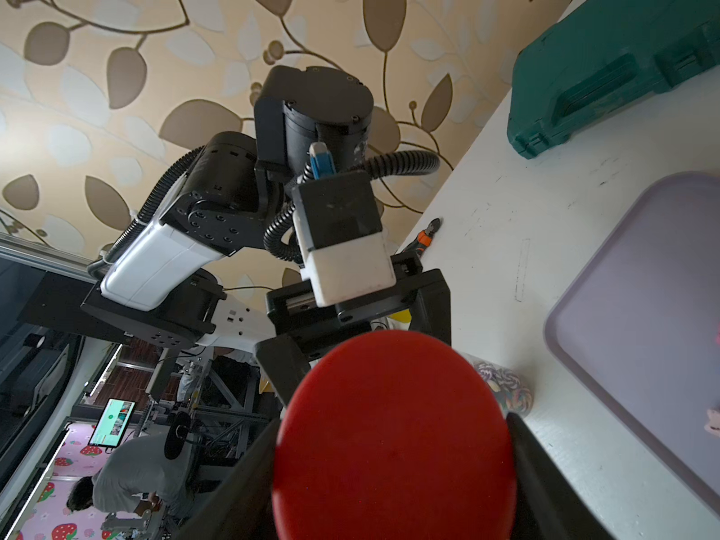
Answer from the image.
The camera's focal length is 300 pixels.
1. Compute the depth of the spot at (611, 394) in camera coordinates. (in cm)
27.9cm
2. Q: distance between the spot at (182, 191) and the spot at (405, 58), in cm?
52.9cm
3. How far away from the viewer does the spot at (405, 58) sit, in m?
0.587m
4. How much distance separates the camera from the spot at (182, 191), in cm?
24.6cm
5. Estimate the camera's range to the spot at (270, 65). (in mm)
579mm
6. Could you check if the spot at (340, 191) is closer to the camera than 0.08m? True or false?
false
